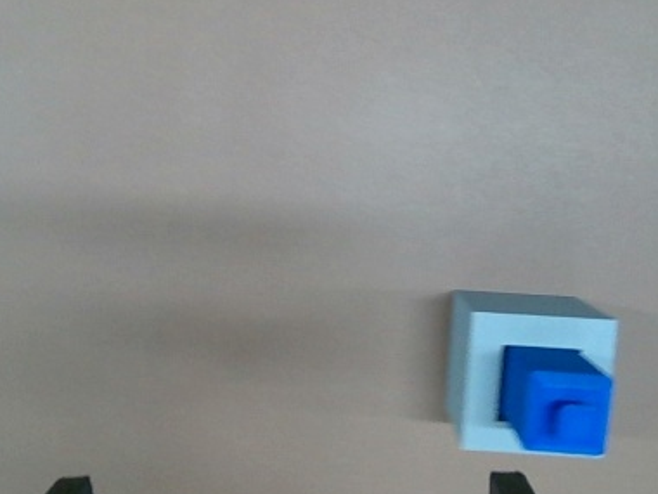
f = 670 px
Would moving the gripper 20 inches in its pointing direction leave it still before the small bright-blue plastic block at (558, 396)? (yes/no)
no
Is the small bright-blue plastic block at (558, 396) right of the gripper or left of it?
right
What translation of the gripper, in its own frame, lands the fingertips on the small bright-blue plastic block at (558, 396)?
right: 5.0 inches, then down: 2.3 inches, then forward: 7.9 inches
